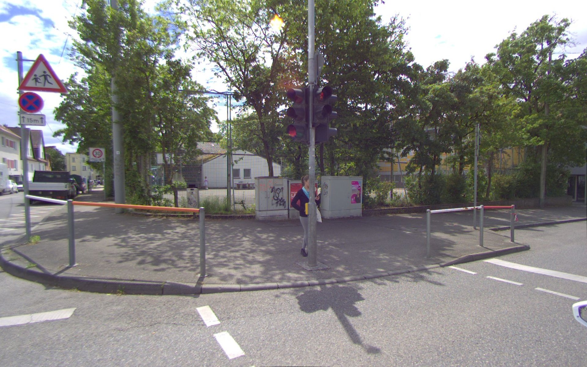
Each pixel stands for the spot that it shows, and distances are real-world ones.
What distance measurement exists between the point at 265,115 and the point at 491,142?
15.9 m

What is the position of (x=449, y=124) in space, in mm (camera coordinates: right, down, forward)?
(7926, -3030, 15550)

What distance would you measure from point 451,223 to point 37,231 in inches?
476

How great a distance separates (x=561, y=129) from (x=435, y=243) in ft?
73.2

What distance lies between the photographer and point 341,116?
10112mm

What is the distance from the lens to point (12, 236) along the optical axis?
6872 mm

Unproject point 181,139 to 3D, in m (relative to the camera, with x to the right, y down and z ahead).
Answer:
(-3.85, -1.51, 10.16)

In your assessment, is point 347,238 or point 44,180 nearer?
point 347,238

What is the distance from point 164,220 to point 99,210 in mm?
3838

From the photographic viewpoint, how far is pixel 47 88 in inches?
244

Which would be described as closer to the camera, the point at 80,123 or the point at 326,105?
the point at 326,105

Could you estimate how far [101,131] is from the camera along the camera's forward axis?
20.7 meters

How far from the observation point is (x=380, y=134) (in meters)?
12.8

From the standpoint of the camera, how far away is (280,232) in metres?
7.61

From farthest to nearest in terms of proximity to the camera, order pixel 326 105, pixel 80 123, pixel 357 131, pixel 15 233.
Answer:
pixel 80 123 > pixel 357 131 > pixel 15 233 > pixel 326 105

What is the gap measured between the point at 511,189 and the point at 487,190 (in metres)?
3.26

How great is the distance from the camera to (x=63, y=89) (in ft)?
20.4

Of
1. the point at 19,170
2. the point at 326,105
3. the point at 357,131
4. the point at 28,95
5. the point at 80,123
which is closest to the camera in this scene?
the point at 326,105

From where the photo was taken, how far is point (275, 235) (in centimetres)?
739

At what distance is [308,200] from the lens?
17.2 feet

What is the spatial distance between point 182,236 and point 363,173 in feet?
27.6

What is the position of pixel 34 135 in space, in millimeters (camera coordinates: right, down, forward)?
(-57065, -10496, 65678)

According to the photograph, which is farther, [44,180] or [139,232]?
[44,180]
